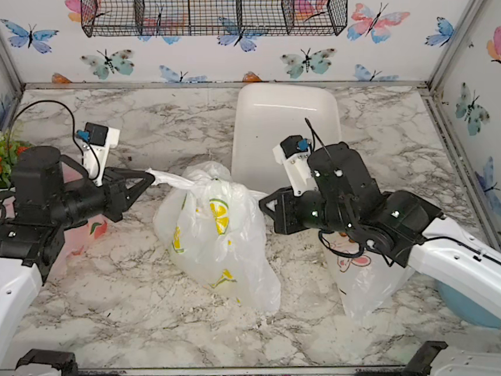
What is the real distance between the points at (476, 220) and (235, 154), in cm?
56.3
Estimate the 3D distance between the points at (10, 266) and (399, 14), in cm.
102.9
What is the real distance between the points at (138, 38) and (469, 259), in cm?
90.5
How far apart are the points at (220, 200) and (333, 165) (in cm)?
22.1
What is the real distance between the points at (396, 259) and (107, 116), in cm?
81.7
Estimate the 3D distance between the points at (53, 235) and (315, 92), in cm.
75.0
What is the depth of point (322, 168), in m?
0.580
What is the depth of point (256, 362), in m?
0.795
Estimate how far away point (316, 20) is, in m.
1.124
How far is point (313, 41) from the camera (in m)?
1.165
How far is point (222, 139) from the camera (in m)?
1.113
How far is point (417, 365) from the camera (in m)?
0.664
